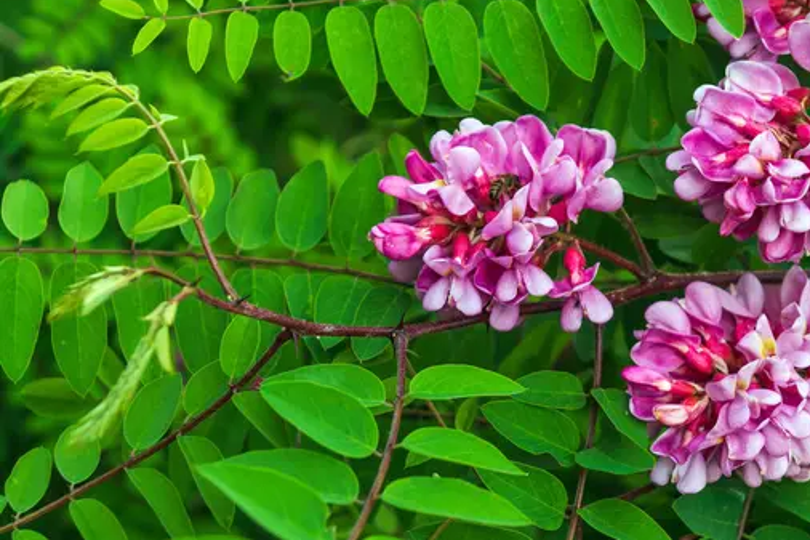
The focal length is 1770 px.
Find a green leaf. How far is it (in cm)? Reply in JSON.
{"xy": [453, 500], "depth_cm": 51.9}
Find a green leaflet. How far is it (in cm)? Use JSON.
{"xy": [402, 55], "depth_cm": 65.8}
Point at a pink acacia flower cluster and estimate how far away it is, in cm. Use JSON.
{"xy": [757, 380], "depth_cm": 60.4}
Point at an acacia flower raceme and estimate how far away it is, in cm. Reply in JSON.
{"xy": [799, 153], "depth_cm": 59.3}
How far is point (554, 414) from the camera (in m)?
0.62
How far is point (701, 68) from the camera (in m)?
0.67
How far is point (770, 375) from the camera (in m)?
0.60
